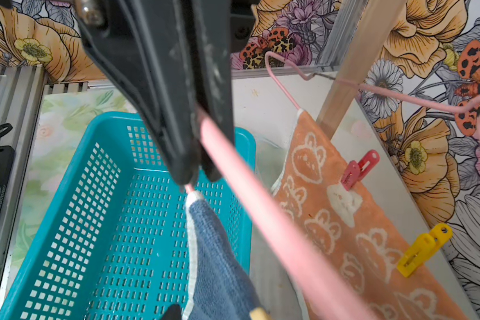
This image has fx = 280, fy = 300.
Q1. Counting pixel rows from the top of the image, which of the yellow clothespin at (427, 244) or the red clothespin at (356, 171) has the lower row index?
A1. the red clothespin

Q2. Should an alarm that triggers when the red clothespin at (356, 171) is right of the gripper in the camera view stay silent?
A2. no

